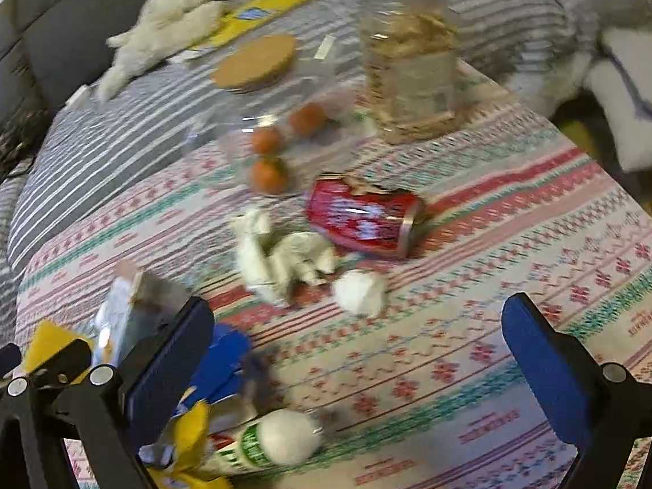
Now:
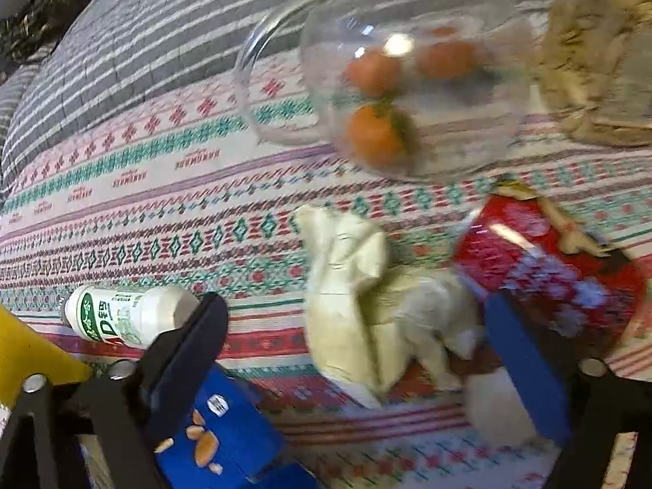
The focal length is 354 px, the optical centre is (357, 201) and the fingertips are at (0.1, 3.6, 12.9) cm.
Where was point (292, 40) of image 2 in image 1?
[212, 135]
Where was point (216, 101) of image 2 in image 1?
[175, 180]
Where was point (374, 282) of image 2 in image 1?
[267, 237]
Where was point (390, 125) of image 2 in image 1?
[275, 168]
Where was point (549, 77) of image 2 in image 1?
[374, 111]
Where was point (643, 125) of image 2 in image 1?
[439, 119]
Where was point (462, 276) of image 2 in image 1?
[318, 229]
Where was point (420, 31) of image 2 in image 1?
[284, 110]
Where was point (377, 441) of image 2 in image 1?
[293, 333]
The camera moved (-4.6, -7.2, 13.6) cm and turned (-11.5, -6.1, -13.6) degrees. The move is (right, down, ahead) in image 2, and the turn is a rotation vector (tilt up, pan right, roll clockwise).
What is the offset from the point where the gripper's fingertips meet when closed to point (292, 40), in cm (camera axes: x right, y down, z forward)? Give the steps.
In image 1: (212, 135)
Lens distortion: too large to triangulate
Depth by eye: about 28.0 cm
Right of the camera: about -5.7 cm
Down from the camera: about -13.9 cm
From the fingertips = (right, down, depth) - fingertips = (-5.7, -13.9, 28.0) - (0.1, 3.6, 12.9) = (-5.8, -17.5, 15.1) cm
Between the fingers? no
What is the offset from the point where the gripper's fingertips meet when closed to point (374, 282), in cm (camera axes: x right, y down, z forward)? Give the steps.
In image 1: (267, 237)
Lens distortion: small
Corrected for the turn = (267, 237) rotated by (11.5, 6.1, 13.6) degrees = (308, 149)
Disparity in y = 149 - 282 = -133 px
Pixels from centre = 149 - 201 = -52 px
Depth = (focal length * move down - pixels from centre * move ahead) / disparity = (354 * (-7.2) - (-52) * 13.6) / (-133) = (-2548.8 - (-707.2)) / (-133) = -1841.6 / (-133) = 13.8 cm
Right of the camera = (x - centre x) * depth / focal length = (374 - 357) * 13.8 / 354 = 0.7 cm
Down from the camera = (y - centre y) * depth / focal length = (282 - 201) * 13.8 / 354 = 3.2 cm
From the fingertips = (right, down, depth) - fingertips = (0.7, 3.2, 13.8) - (0.1, 3.6, 12.9) = (0.6, -0.4, 0.9) cm
Between the fingers? maybe
